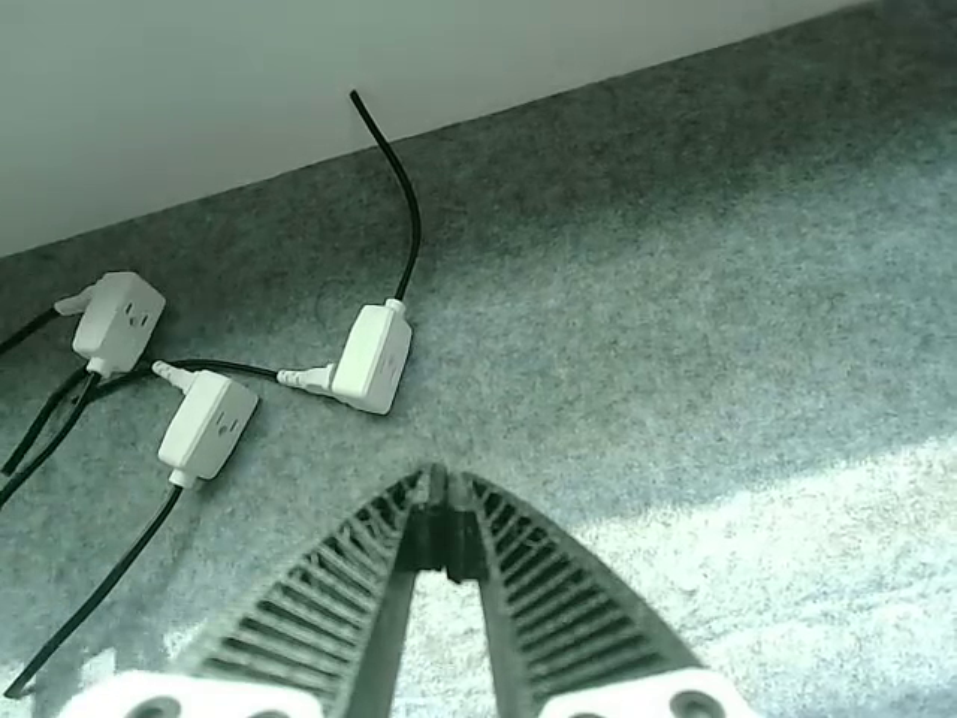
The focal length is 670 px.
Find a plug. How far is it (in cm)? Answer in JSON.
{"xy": [124, 307], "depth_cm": 36.4}
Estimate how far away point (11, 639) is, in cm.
33.0
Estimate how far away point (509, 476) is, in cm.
32.0
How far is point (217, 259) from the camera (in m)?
0.401
